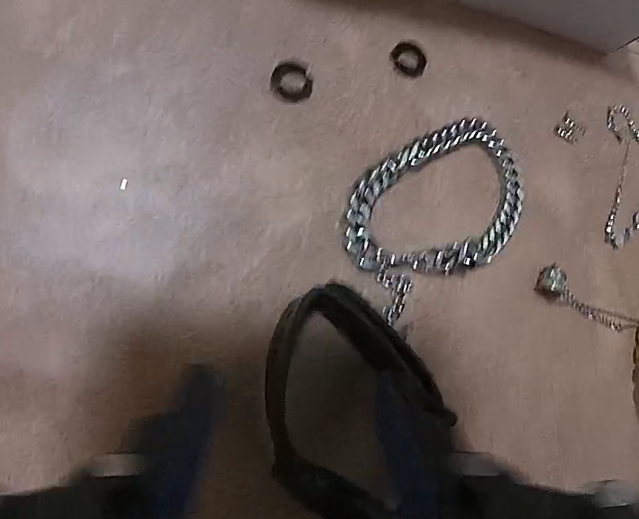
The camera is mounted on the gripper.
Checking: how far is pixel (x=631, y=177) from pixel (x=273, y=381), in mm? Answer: The distance of pixel (x=631, y=177) from pixel (x=273, y=381) is about 198 mm.
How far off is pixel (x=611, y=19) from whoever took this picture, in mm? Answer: In camera coordinates, pixel (x=611, y=19) has a depth of 170 mm.
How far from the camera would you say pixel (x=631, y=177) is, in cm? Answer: The distance from the camera to pixel (x=631, y=177) is 19.7 cm.
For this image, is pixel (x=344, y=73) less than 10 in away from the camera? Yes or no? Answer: Yes
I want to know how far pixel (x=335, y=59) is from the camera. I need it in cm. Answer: Relative to the camera, pixel (x=335, y=59) sits at a depth of 15.8 cm.
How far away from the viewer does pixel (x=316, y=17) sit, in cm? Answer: From the lens, pixel (x=316, y=17) is about 15.7 cm away.
